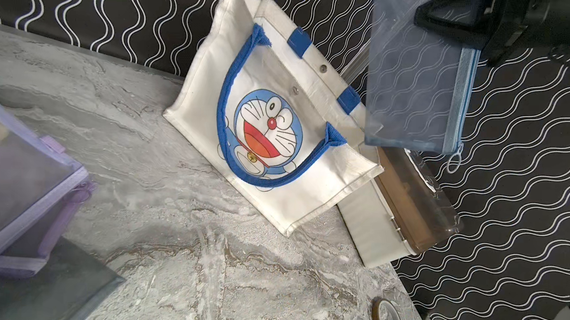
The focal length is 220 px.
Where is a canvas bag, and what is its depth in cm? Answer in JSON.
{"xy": [266, 109], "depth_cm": 32.7}
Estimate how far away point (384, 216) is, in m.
0.463
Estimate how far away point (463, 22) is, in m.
0.224
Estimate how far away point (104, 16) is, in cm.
34.3
